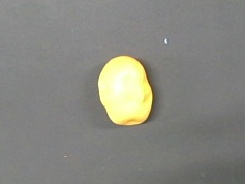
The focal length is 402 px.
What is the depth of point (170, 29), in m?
0.540
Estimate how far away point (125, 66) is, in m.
0.514
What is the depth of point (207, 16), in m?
0.535
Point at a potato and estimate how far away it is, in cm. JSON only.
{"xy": [126, 91], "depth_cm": 51.0}
